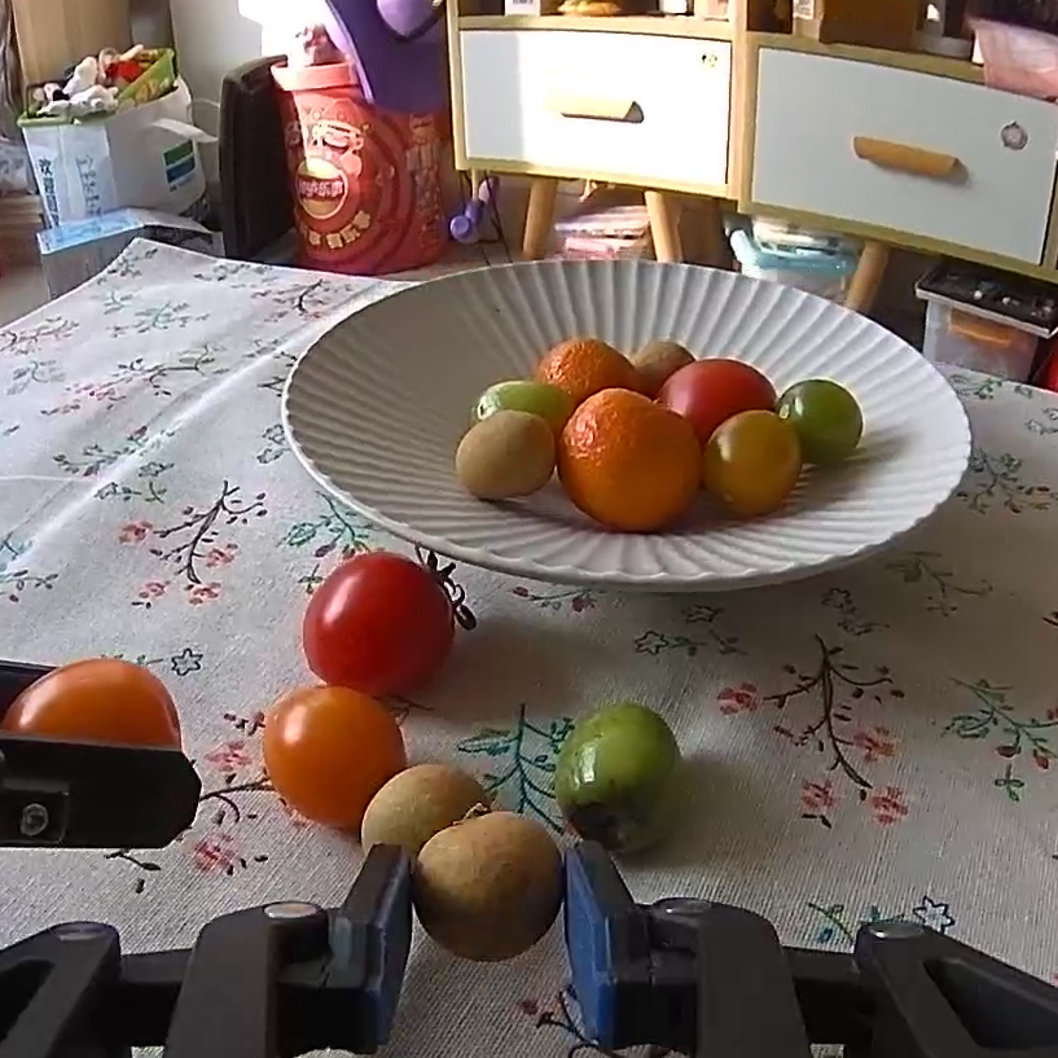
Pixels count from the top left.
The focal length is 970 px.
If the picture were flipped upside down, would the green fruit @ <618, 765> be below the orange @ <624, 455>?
no
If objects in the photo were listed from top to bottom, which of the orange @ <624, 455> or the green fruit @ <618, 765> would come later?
the green fruit
